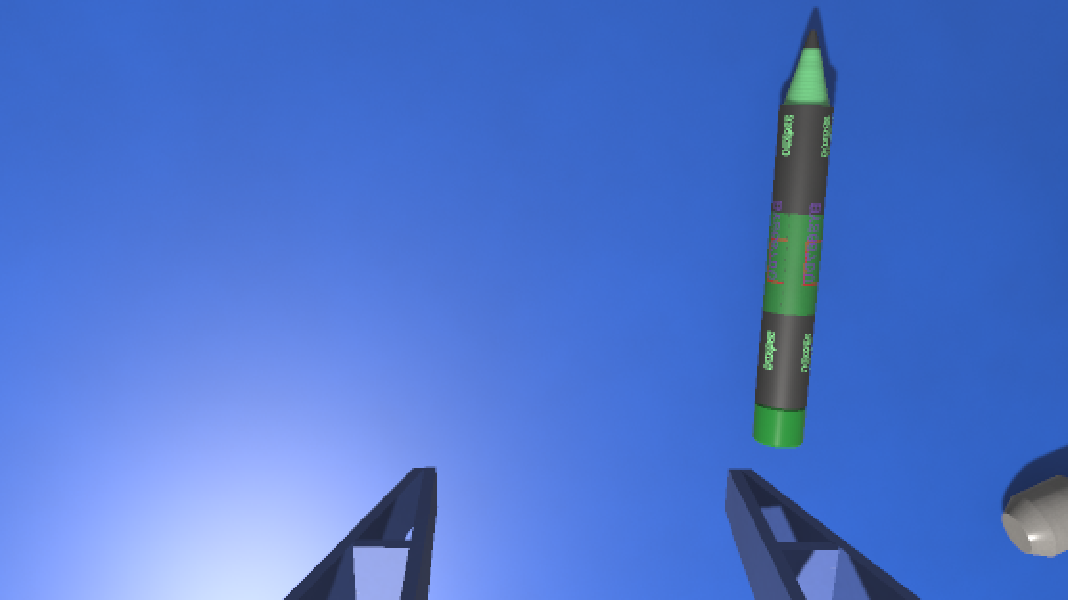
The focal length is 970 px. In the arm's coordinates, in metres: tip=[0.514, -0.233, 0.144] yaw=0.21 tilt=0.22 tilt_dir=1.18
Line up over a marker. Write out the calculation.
Marker: at (794, 253)
Where the gripper would land: (462, 272)
Offset right in the picture ≈ 0.113 m
Offset up in the picture ≈ 0.007 m
Picture right, in the arm's axes = (cos(yaw), sin(yaw)) = (cos(0.21), sin(0.21)) = (0.978, 0.208)
Picture up, in the arm's axes = (-sin(yaw), cos(yaw)) = (-0.208, 0.978)
Move = offset right × picture right + offset up × picture up = 0.113 × (0.978, 0.208) + 0.007 × (-0.208, 0.978) = (0.109, 0.030) m
Target = tip + move = (0.514, -0.233) + (0.109, 0.030) = (0.623, -0.203) m
Distance to move = √(0.109² + 0.030²) = 0.113 m
Lined up already (within 0.02 m)? 0.113 ≥ 0.02, so no
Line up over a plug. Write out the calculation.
Plug: at (1055, 514)
Where the gripper would land: (462, 272)
Offset right in the picture ≈ 0.214 m
Offset up in the picture ≈ -0.090 m
Picture right, in the arm's axes = (cos(yaw), sin(yaw)) = (cos(0.21), sin(0.21)) = (0.978, 0.208)
Picture up, in the arm's axes = (-sin(yaw), cos(yaw)) = (-0.208, 0.978)
Move = offset right × picture right + offset up × picture up = 0.214 × (0.978, 0.208) + (-0.090) × (-0.208, 0.978) = (0.228, -0.044) m
Target = tip + move = (0.514, -0.233) + (0.228, -0.044) = (0.742, -0.277) m
Distance to move = √(0.228² + (-0.044)²) = 0.232 m
Lined up already (within 0.02 m)? 0.232 ≥ 0.02, so no
